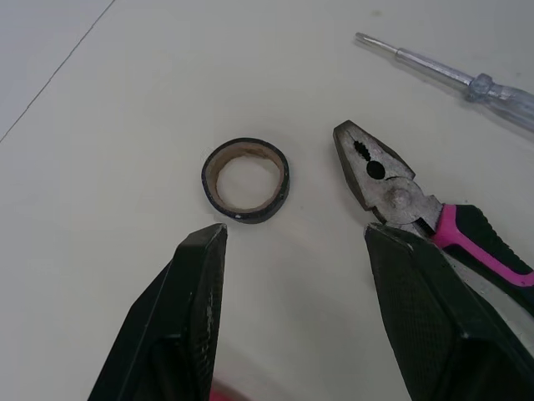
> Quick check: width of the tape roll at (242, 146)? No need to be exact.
~4 cm.
